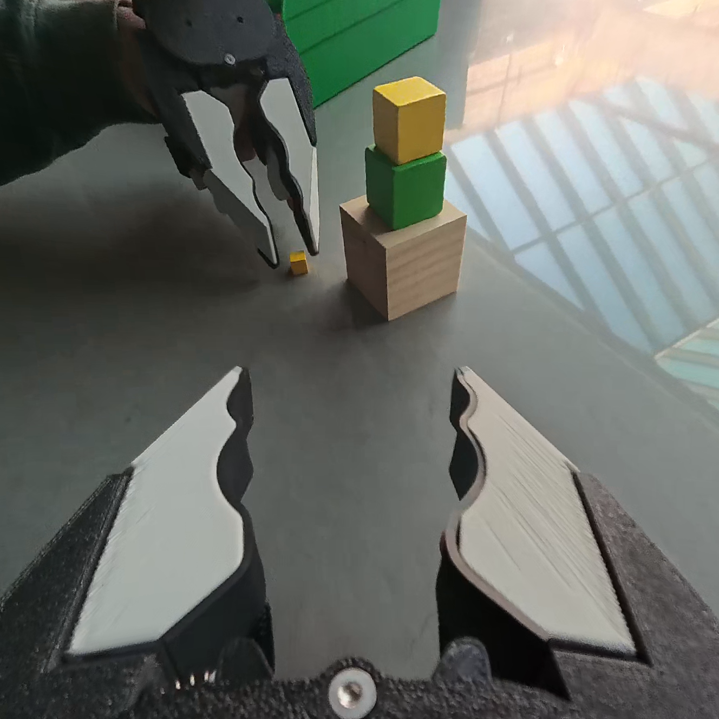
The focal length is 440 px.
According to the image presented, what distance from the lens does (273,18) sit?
0.285 metres

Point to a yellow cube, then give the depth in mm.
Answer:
(409,118), 207 mm

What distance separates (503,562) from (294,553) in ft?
0.424

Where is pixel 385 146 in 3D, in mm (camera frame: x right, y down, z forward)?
(12, -99, 223)

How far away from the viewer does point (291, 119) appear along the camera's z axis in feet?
0.960

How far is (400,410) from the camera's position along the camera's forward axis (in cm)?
22.2

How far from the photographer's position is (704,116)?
404 millimetres

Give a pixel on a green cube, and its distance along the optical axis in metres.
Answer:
(405,185), 0.223 metres

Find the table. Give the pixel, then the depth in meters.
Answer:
(625, 230), 0.308 meters

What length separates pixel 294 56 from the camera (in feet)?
0.973

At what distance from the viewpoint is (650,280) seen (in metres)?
0.273

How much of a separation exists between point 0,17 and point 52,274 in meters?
0.150

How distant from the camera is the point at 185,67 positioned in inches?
10.55

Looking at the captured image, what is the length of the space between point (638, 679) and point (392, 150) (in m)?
0.216

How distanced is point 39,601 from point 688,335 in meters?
0.293

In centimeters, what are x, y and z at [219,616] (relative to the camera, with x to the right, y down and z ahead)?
(-2.2, 4.0, 6.2)

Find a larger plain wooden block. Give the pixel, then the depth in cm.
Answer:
(402, 258), 23.9 cm

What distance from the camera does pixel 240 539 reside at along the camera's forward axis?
72 millimetres
